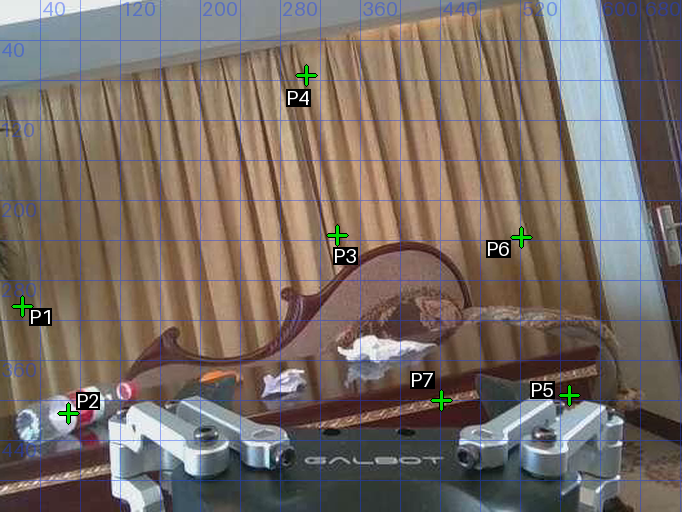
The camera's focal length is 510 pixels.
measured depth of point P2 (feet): 2.5
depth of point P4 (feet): 9.7
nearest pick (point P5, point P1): point P5
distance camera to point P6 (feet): 9.5
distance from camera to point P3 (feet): 9.5
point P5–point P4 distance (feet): 8.6
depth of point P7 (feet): 2.3
